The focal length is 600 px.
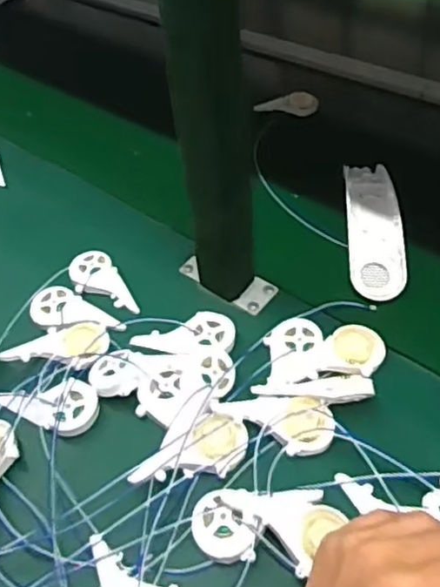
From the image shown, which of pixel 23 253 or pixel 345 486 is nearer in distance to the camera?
pixel 345 486

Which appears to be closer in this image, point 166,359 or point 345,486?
point 345,486

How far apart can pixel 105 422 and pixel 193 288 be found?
0.503ft

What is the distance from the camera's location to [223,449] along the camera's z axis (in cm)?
49.6

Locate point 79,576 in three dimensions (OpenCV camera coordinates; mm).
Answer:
(-96, 188, 452)

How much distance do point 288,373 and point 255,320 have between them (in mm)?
66

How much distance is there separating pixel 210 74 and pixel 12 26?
176.7cm

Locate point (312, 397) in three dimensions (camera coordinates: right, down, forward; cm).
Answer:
(7.4, 8.0, 50.9)

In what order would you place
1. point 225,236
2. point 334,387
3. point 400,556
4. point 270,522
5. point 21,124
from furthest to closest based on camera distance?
point 21,124
point 225,236
point 334,387
point 270,522
point 400,556

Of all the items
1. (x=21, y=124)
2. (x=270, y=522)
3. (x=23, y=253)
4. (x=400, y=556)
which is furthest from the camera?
(x=21, y=124)

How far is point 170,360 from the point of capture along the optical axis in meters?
0.542

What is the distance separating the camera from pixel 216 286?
0.604 metres

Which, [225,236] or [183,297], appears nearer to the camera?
[225,236]

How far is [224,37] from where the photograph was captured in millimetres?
417

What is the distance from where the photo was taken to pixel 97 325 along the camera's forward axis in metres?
0.586

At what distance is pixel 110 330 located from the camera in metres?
0.581

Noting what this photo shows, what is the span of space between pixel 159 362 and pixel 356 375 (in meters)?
0.165

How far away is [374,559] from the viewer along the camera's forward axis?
31.9 cm

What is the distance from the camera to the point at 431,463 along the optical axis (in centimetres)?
48.4

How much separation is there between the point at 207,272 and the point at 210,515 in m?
0.223

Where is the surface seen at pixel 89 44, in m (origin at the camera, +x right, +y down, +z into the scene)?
(-0.474, -0.892, 2.051)

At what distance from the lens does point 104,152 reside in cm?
81.2

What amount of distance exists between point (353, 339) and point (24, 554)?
30.7 cm
